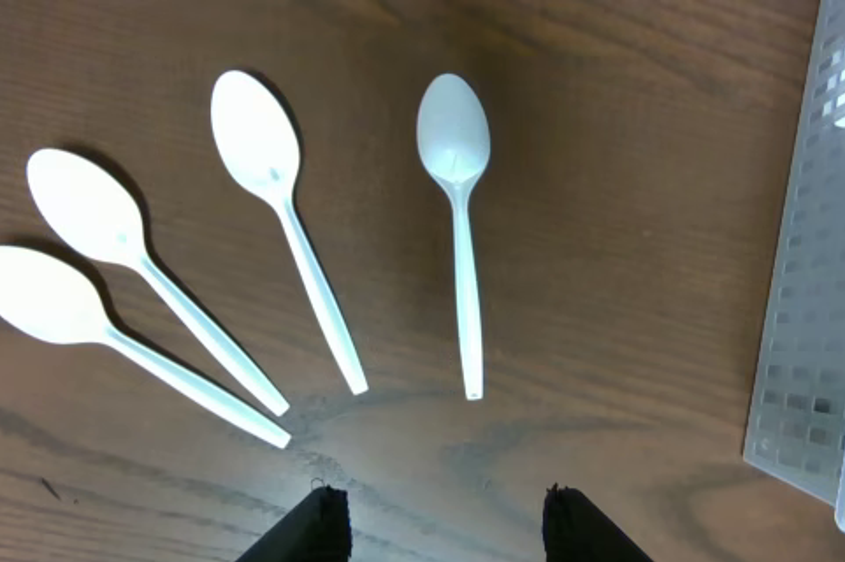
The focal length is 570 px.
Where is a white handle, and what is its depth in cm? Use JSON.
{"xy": [195, 318], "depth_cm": 28.3}
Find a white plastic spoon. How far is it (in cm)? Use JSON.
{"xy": [86, 204], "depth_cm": 27.7}
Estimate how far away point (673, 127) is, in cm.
30.6
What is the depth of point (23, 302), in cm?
27.2
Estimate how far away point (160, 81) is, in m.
0.288
